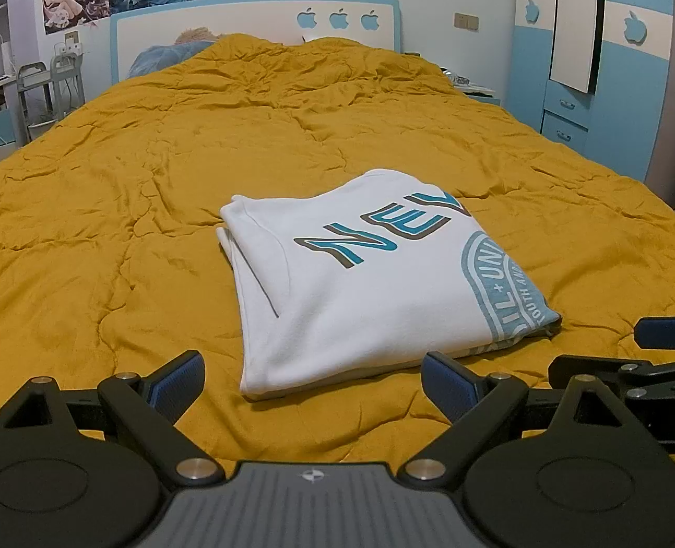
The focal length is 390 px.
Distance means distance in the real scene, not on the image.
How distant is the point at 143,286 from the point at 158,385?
9.85 inches

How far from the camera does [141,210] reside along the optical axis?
46.9 cm

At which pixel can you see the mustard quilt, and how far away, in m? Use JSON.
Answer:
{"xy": [102, 207], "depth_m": 0.462}

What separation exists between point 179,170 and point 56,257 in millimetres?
285

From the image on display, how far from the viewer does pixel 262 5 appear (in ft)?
5.167

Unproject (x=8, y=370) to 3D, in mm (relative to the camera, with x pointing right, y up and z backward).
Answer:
(-245, -76, -207)

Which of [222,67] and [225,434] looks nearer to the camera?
[225,434]

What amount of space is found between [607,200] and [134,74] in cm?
156.3

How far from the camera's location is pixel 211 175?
1.849ft

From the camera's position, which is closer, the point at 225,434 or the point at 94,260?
the point at 225,434

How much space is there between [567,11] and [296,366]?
216.8 cm

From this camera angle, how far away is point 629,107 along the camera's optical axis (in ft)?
4.043

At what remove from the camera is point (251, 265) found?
11.84 inches

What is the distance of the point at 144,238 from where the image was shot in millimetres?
407

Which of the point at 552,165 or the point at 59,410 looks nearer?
the point at 59,410

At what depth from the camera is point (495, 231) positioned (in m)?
0.416

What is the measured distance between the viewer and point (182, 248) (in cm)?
37.9

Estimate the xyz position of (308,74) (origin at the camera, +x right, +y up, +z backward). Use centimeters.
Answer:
(-9.9, 74.5, -132.0)

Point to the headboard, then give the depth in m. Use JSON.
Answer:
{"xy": [258, 24], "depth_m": 1.620}

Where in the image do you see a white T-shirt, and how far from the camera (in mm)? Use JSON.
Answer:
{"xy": [363, 290], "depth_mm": 265}

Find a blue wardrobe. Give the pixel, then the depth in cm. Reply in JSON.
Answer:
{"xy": [597, 71], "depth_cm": 134.3}
